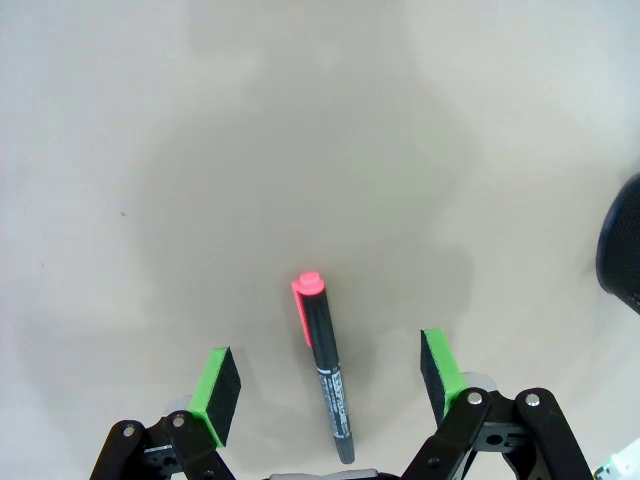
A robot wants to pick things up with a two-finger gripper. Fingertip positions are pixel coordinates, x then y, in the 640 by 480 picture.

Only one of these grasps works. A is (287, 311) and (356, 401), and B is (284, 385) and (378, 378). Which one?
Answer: B

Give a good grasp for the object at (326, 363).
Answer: [[301, 392], [364, 380]]

